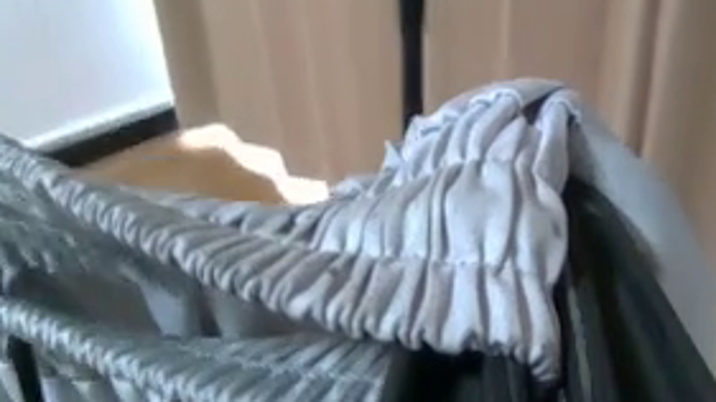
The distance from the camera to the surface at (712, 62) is 801 millimeters.
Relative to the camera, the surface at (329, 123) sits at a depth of 1376 millimeters.
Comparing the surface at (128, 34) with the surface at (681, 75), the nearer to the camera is the surface at (681, 75).
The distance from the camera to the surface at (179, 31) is 1606 millimeters.
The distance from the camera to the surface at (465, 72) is 1097 millimeters.
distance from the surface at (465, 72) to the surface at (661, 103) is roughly 304 millimeters
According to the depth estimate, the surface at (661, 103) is 862 millimeters from the camera.
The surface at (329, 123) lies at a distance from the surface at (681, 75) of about 663 millimeters.
